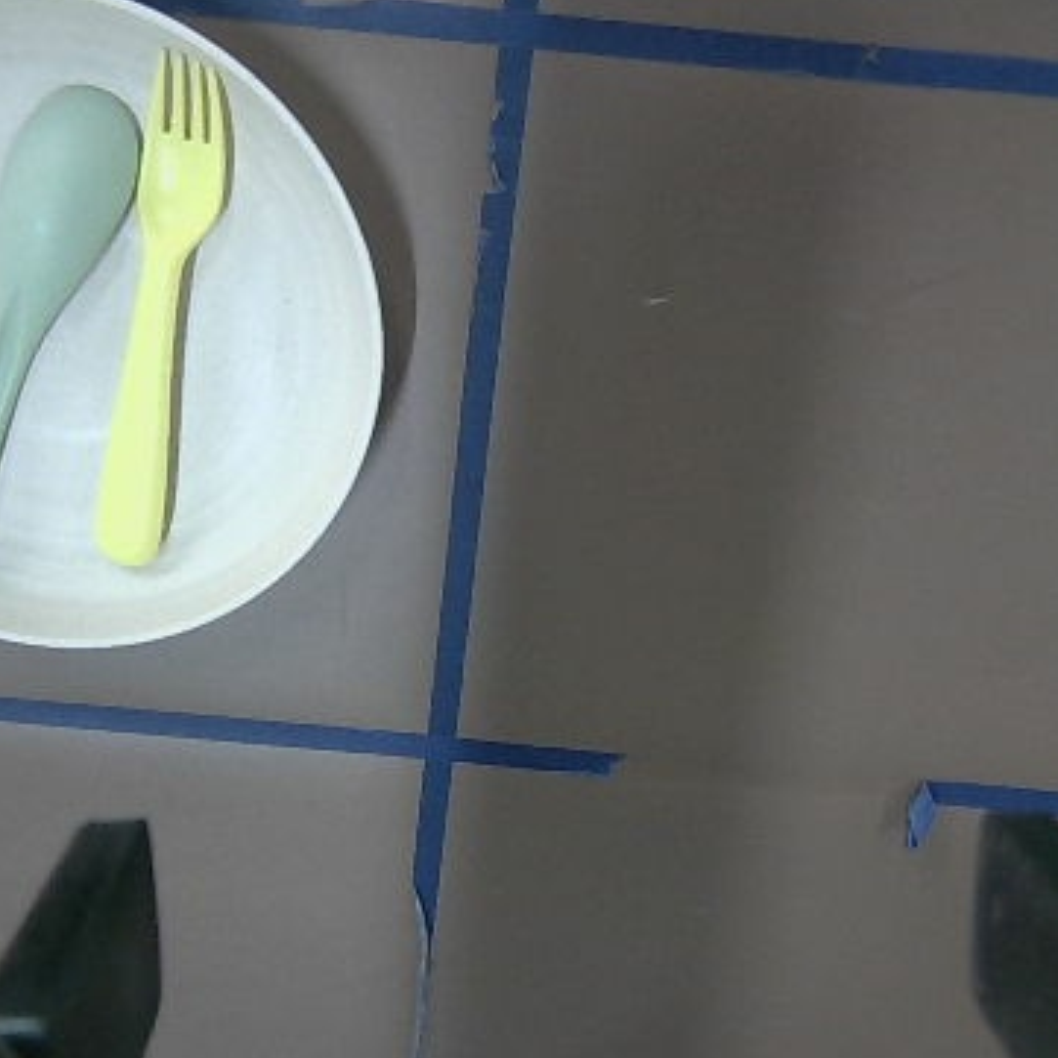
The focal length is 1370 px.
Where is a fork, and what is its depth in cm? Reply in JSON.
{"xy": [150, 315], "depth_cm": 40.9}
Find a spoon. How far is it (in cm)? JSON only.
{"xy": [27, 297], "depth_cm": 40.7}
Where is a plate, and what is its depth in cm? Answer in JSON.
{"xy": [282, 359], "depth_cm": 42.4}
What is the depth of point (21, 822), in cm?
48.9
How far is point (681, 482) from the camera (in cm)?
43.6
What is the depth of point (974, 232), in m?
0.41
